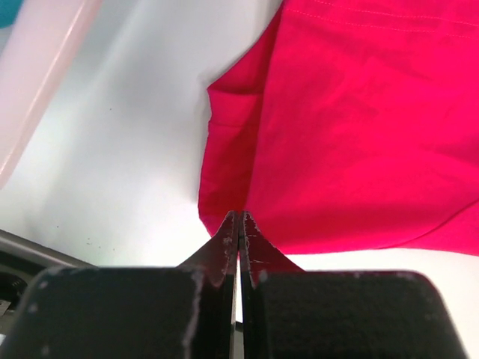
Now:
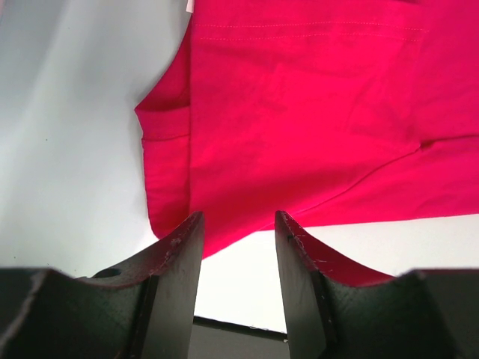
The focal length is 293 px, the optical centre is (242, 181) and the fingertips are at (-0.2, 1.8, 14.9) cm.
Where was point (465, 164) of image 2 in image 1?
out of view
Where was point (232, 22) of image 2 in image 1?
[331, 0]
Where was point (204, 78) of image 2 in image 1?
[289, 57]
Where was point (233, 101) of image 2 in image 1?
[313, 92]
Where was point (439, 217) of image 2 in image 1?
out of view
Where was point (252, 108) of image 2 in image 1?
[335, 104]
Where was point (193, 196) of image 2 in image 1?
[251, 196]
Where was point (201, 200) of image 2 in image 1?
[259, 204]
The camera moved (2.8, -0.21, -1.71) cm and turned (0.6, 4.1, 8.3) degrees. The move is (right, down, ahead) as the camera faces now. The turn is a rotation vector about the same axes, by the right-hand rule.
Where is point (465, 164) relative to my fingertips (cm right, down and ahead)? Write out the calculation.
Match in image 1: out of view, so can't triangulate
Depth by eye ~ 27.3 cm
Right of the camera ~ 21.0 cm
Down from the camera ~ -1.7 cm
Offset = (right, down, depth) - fingertips = (21.0, -1.7, 27.3) - (-0.2, 1.8, 14.9) = (21.2, -3.5, 12.4) cm
Between the fingers? no
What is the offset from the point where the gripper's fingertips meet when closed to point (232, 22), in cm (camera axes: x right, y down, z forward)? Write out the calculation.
Match in image 1: (331, 0)
Lens distortion: small
With the camera's turn undone = (331, 0) rotated by (-0.6, -4.1, -8.3) degrees = (282, -2)
Disparity in x = 282 - 232 = 50 px
Pixels from centre = 282 - 242 = 40 px
Depth = (focal length * move right - pixels from centre * move ahead) / disparity = (293 * 2.8 - 40 * (-1.71)) / 50 = (820.4 - (-68.4)) / 50 = 888.8 / 50 = 17.8 cm
Right of the camera = (x - centre x) * depth / focal length = (232 - 242) * 17.8 / 293 = -0.6 cm
Down from the camera = (y - centre y) * depth / focal length = (22 - 181) * 17.8 / 293 = -9.7 cm
Offset = (right, down, depth) - fingertips = (-0.6, -9.7, 17.8) - (-0.2, 1.8, 14.9) = (-0.4, -11.5, 2.9) cm
Between the fingers? no
